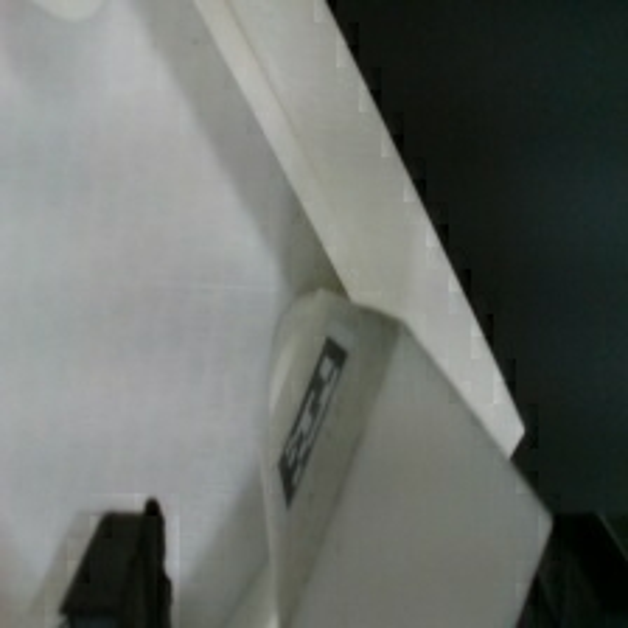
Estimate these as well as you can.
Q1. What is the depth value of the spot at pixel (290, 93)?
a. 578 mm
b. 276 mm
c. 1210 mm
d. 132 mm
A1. d.

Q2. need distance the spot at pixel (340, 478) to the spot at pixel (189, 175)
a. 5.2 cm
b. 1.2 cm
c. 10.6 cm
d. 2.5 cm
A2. c.

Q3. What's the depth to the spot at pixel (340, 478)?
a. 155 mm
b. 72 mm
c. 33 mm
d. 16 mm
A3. b.

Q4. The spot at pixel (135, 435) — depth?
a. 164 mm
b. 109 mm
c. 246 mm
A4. a.

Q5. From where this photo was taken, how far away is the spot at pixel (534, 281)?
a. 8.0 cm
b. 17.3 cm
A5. b.

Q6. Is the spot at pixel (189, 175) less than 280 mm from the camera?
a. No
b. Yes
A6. b.

